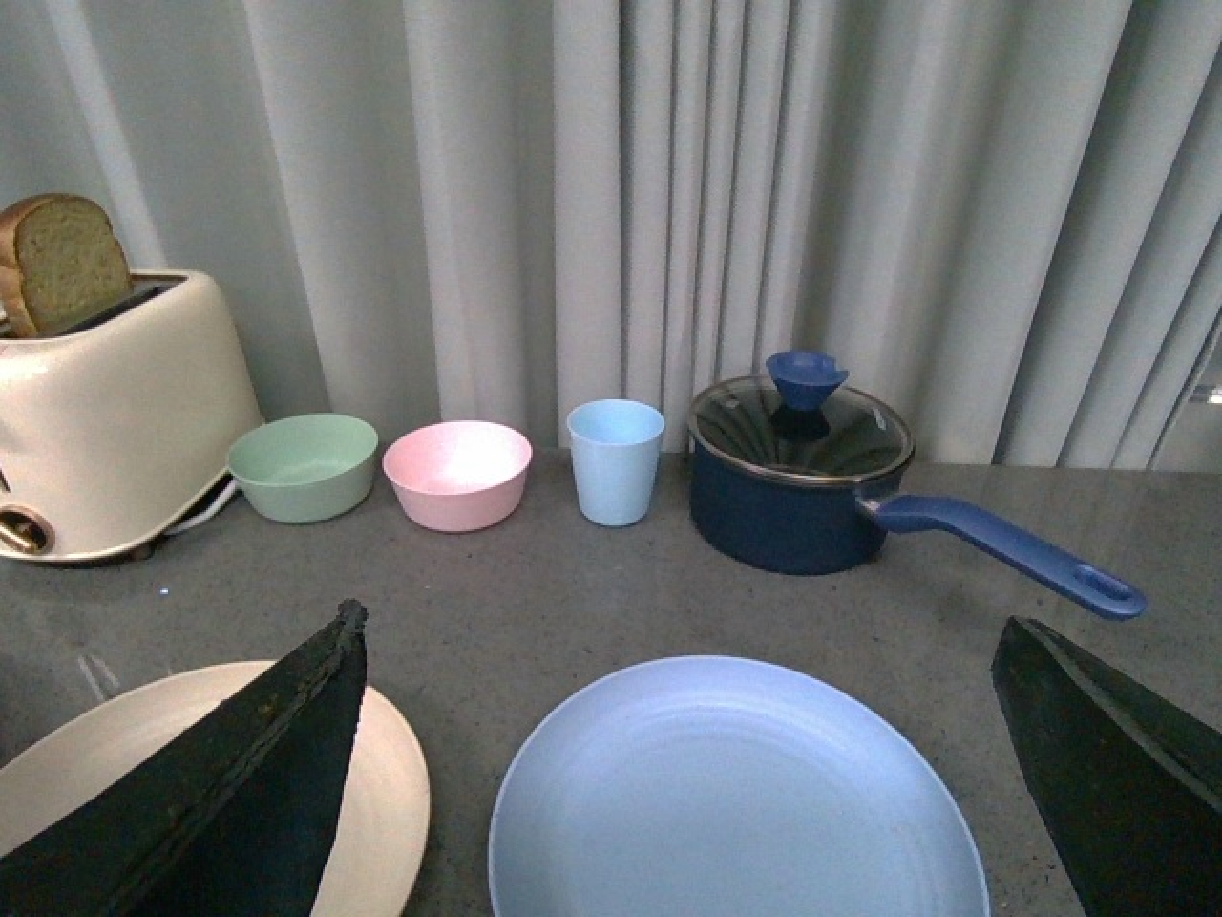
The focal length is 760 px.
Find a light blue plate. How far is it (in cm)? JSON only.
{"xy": [694, 784], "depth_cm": 39.4}
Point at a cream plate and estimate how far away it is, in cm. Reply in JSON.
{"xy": [62, 772], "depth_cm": 37.4}
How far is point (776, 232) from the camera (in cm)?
60.3
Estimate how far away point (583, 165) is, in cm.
57.0
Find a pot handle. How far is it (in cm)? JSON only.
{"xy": [1096, 591], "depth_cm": 40.3}
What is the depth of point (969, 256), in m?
0.627
